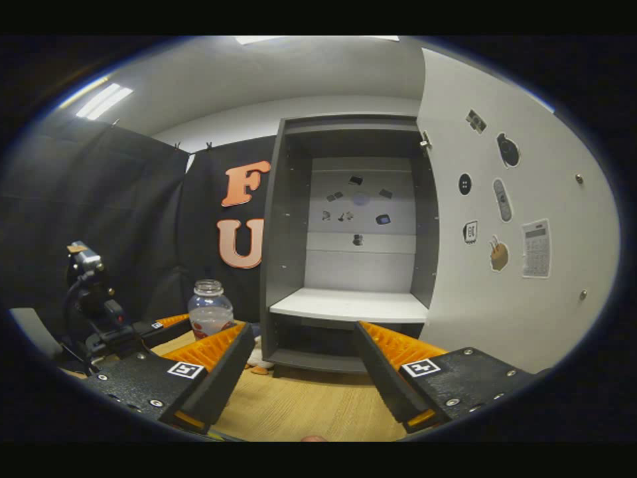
Identify whichever of point column 233, row 261 and the cabinet near column 350, row 232 lies farther from the camera.
Answer: point column 233, row 261
Next: depth of point column 190, row 131 minus depth of point column 327, row 392.
Answer: 61.2 inches
